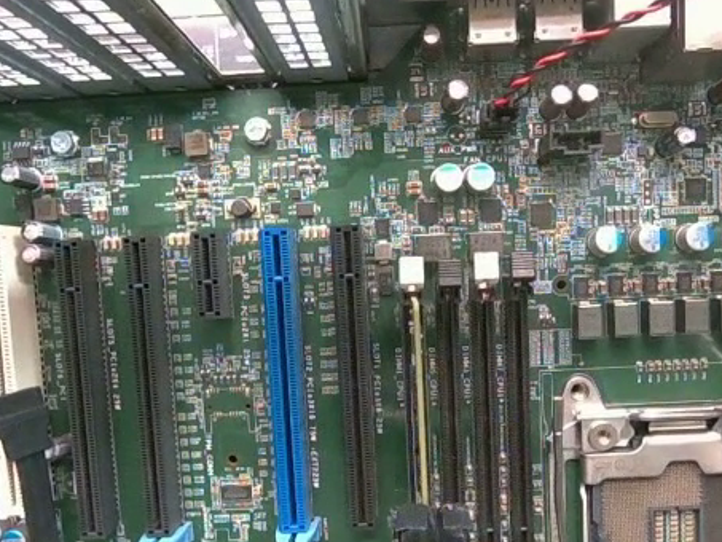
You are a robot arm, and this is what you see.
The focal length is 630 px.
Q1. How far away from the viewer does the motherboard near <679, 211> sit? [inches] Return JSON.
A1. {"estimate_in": 7.2}

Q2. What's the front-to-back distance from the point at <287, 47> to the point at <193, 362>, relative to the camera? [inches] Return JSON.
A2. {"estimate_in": 1.2}

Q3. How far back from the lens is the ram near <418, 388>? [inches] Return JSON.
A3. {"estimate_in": 7.3}

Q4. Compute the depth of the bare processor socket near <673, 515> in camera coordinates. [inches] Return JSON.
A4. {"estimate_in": 7.2}

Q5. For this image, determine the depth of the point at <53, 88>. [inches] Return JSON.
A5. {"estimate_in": 7.3}

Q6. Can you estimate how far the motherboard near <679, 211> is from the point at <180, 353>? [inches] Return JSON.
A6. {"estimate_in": 6.2}

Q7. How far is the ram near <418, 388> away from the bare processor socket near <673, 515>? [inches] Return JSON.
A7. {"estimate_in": 3.5}

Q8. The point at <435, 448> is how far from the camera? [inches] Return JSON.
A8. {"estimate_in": 7.4}

